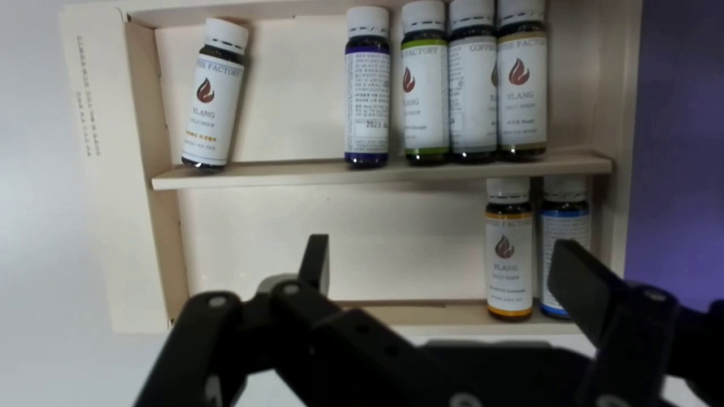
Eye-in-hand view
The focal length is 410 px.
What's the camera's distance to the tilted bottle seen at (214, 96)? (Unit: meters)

0.217 m

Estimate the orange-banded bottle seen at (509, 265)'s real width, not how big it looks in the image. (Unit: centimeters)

2.5 cm

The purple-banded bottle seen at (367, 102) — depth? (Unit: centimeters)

21.1 cm

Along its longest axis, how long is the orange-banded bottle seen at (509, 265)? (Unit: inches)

3.0 in

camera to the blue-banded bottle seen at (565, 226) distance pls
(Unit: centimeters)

21.3 cm

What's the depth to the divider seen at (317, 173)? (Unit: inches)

8.6 in

